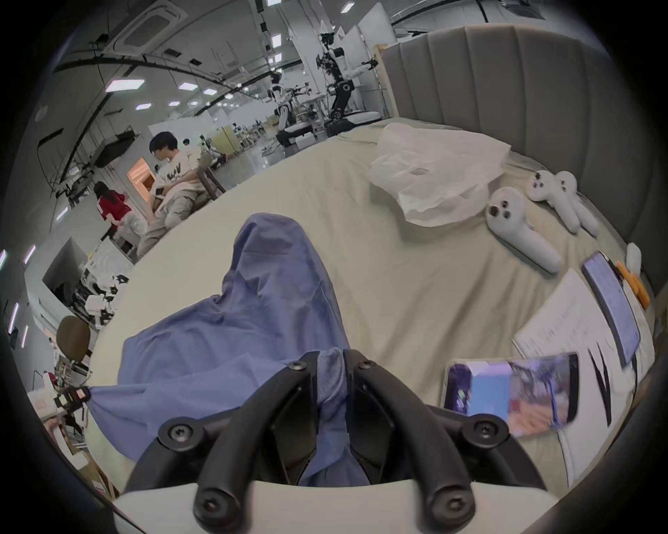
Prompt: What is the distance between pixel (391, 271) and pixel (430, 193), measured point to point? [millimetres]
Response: 125 mm

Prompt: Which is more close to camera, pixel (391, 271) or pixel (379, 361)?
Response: Pixel (379, 361)

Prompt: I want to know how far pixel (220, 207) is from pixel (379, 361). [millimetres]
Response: 739 mm

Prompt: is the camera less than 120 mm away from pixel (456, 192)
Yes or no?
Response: No

